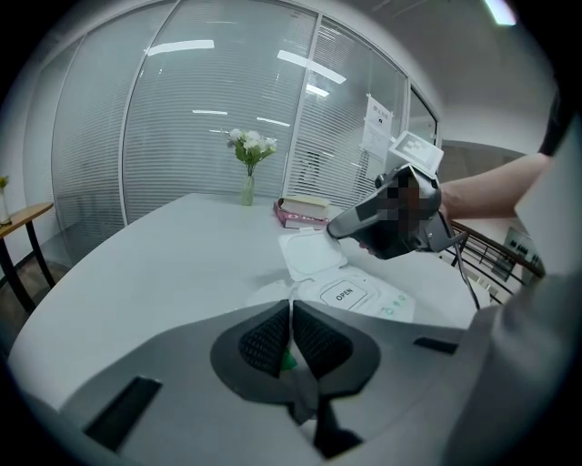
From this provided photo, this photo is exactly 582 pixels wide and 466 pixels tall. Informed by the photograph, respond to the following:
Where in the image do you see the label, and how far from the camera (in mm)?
(345, 294), 133 mm

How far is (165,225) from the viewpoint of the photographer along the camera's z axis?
276mm

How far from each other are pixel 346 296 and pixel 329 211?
0.666 metres

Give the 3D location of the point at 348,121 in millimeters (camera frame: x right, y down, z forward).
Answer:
(417, -810, 784)

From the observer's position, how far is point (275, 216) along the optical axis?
19.42 inches

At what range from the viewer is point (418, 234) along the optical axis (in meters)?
0.130

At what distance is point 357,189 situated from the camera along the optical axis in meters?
1.038

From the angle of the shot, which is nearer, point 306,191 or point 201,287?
point 201,287

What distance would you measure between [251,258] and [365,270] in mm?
219

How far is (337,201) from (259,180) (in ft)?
1.975

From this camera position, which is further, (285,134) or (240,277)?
(285,134)

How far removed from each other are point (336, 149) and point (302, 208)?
71.3 centimetres

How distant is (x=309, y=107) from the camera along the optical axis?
0.681m

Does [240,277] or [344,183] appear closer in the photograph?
[240,277]

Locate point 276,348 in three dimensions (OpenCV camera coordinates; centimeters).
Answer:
(-1.0, 7.9, 7.8)

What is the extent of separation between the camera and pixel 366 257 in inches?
12.11

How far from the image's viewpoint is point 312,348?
0.074 metres

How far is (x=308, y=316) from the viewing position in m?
0.084
